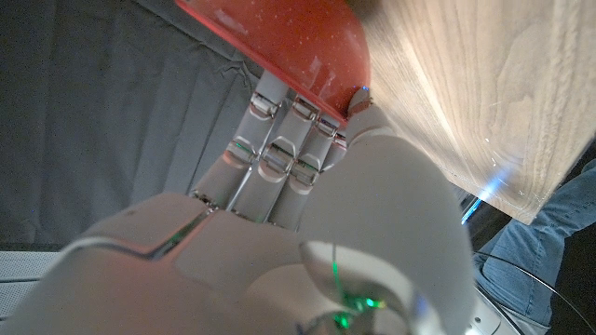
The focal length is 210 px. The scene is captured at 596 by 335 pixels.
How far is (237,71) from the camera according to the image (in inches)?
26.92

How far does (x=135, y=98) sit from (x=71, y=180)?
1.003 feet

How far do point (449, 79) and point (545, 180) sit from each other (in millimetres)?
193

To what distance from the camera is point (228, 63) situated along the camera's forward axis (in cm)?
66.1

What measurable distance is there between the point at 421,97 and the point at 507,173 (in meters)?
0.18

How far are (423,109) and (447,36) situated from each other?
15.5 centimetres

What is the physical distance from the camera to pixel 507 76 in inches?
5.10

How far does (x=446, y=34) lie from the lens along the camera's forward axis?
0.13 meters

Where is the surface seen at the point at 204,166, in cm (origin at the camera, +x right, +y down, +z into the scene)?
(-37.1, -3.1, 78.8)

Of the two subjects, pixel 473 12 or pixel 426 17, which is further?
pixel 426 17

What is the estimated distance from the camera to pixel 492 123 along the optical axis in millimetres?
193

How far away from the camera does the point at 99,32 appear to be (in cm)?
50.2

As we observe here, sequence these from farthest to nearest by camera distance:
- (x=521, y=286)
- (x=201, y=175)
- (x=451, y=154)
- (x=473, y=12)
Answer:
(x=521, y=286), (x=201, y=175), (x=451, y=154), (x=473, y=12)

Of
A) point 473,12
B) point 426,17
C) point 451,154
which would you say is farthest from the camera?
point 451,154

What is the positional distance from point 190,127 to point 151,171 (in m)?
0.20

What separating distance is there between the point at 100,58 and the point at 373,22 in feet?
2.27

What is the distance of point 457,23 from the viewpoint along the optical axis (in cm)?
11.7

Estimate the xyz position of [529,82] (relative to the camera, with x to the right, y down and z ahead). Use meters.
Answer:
(0.136, -0.051, 0.124)

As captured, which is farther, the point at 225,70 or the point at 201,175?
the point at 201,175

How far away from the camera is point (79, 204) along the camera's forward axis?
65.9 cm

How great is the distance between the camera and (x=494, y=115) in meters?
0.18

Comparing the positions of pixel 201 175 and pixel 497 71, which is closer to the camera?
pixel 497 71

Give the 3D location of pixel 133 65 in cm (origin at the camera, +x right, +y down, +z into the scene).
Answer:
(-45.4, -27.3, 55.9)
